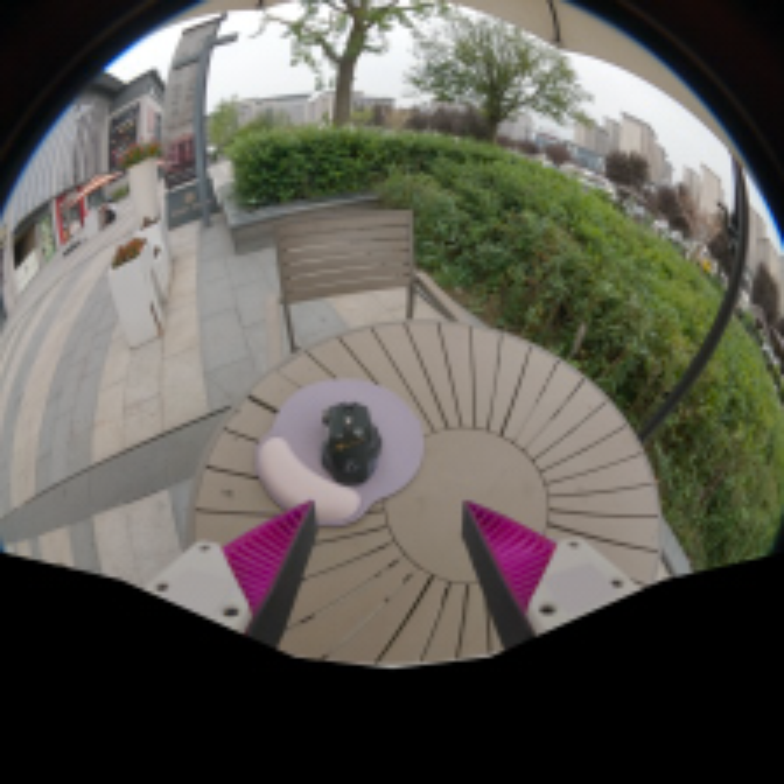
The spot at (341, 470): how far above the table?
approximately 3 cm

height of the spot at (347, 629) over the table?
approximately 0 cm

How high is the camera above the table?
approximately 40 cm

